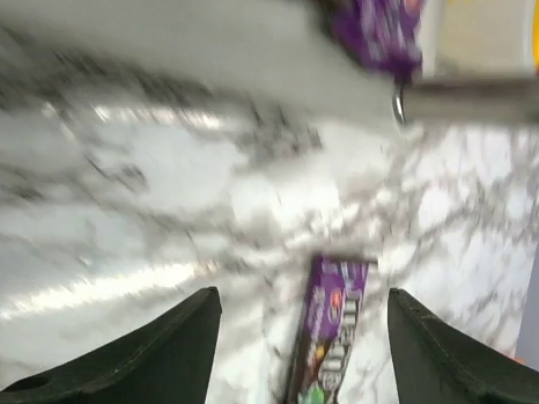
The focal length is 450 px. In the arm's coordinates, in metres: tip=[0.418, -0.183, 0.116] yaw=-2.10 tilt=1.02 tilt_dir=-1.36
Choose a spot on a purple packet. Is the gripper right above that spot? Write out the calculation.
Purple packet: at (337, 281)
Going straight down, the gripper lands at: (146, 247)
Gap right in the image: about 0.123 m
Gap up in the image: about -0.048 m
Image right, in the arm's axes = (cos(yaw), sin(yaw)) = (cos(-2.10), sin(-2.10)) = (-0.505, -0.863)
Image up, in the arm's axes = (-sin(yaw), cos(yaw)) = (0.863, -0.505)
Move = gap right * image right + gap up * image up = 0.123 * (-0.505, -0.863) + (-0.048) * (0.863, -0.505) = (-0.104, -0.082) m
New position = tip + move = (0.418, -0.183) + (-0.104, -0.082) = (0.314, -0.265) m
Distance to move = sqrt((-0.104)^2 + (-0.082)^2) = 0.132 m
Lined up (within 0.02 m)? 0.132 >= 0.02, so no
